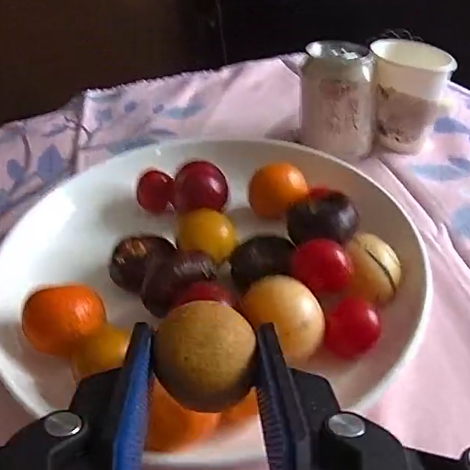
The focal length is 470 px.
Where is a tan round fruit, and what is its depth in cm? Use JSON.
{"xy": [206, 354], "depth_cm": 10.8}
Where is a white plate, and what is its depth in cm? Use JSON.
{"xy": [51, 256], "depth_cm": 29.3}
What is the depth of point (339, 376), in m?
0.211
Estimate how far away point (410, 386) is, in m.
0.212
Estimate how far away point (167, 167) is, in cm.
35.0
